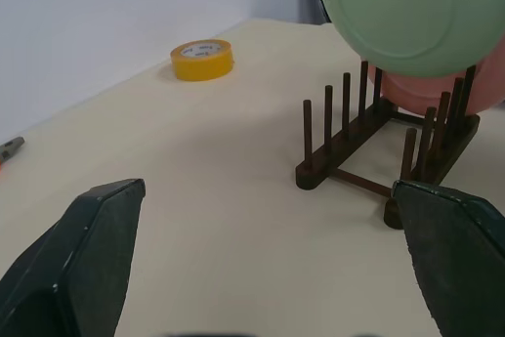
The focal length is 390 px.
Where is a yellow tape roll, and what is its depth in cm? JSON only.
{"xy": [203, 60], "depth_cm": 62.3}
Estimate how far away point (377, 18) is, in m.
0.316
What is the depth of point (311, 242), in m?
0.320
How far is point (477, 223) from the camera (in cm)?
7.1
